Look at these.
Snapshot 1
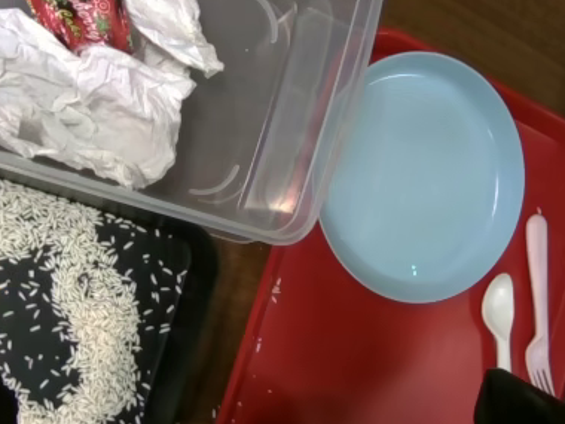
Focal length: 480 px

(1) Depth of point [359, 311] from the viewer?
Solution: Looks like 14.6 inches.
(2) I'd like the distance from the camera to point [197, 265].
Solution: I'd estimate 12.8 inches.
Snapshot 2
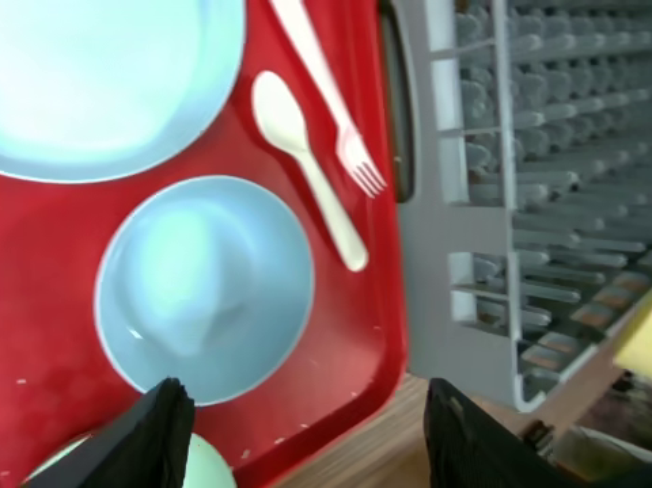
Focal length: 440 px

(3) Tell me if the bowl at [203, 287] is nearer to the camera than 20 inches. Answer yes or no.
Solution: Yes
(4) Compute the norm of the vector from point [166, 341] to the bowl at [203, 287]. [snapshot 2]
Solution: About 1.5 inches, straight-line.
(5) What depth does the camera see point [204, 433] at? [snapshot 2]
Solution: Depth: 11.0 inches.
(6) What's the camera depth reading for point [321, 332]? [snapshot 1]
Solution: That's 14.2 inches.
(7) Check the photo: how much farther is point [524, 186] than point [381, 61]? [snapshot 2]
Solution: Around 2.2 inches, I think.
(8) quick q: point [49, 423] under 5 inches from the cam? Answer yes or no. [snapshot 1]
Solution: No
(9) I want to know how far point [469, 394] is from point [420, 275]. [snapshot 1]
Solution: I'd say 4.7 inches.
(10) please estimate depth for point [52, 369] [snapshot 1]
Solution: 11.5 inches, roughly.
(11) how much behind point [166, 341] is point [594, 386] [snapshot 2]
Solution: Close to 17.1 inches.
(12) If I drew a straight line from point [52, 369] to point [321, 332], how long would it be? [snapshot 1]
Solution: ~7.4 inches
